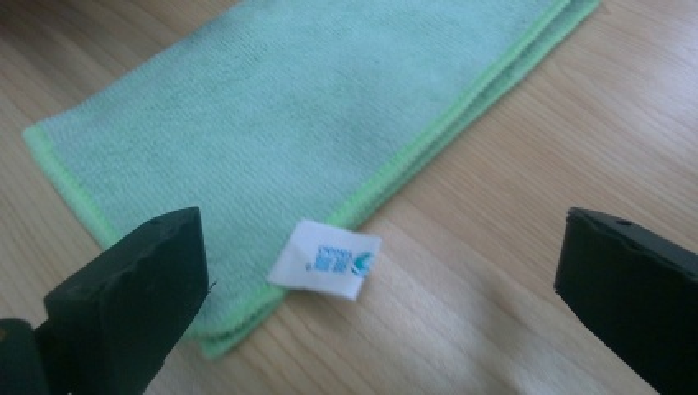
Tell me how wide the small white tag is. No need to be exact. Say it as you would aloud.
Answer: Two centimetres.
